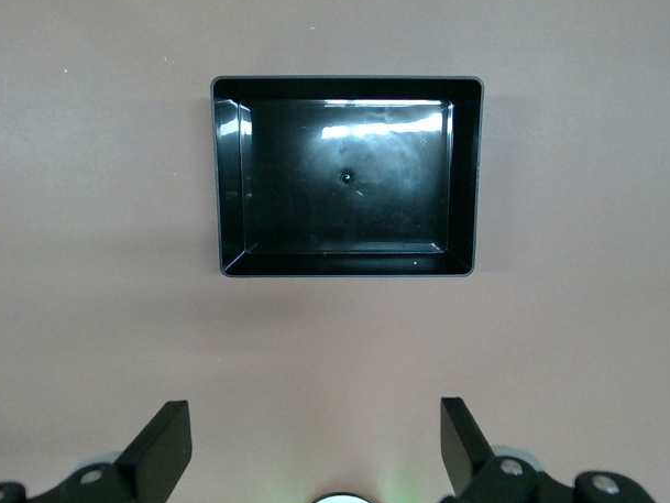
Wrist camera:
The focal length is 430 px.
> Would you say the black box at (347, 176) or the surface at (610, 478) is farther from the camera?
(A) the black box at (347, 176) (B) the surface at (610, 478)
A
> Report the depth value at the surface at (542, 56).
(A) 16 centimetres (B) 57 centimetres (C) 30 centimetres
B
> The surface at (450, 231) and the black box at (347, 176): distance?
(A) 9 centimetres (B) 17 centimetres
B
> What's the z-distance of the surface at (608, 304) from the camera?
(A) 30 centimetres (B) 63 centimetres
B
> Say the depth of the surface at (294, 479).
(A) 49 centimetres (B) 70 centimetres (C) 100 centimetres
B
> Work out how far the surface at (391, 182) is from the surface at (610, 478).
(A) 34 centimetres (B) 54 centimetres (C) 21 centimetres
B
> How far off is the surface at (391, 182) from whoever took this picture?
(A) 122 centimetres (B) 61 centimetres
B
